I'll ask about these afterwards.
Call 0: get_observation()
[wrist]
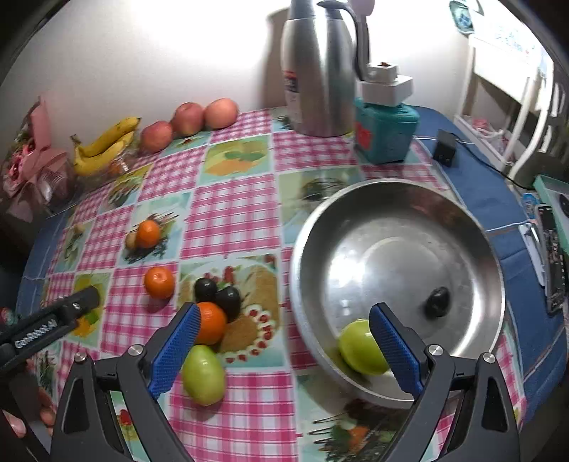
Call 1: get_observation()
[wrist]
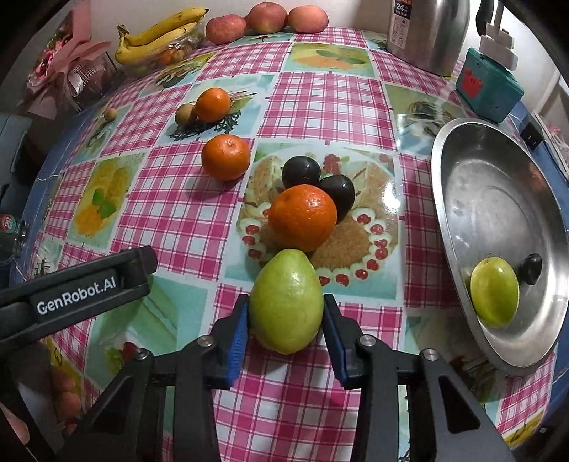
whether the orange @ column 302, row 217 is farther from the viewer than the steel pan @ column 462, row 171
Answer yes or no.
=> no
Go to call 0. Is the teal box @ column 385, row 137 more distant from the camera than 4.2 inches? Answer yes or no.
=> yes
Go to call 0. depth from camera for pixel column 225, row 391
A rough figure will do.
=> 6 inches
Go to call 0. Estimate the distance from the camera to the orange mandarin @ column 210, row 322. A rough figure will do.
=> 7 inches
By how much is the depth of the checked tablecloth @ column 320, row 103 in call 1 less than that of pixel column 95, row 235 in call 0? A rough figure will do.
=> 4 inches
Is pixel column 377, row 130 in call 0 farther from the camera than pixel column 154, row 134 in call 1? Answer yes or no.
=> yes
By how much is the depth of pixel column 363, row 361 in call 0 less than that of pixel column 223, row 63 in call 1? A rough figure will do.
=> 4 inches
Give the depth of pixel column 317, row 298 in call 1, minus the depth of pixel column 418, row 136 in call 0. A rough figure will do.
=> -9 inches
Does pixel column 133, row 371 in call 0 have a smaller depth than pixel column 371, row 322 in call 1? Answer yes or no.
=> yes
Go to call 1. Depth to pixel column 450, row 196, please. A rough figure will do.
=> 5 inches
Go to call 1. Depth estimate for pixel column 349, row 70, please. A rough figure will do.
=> 8 inches
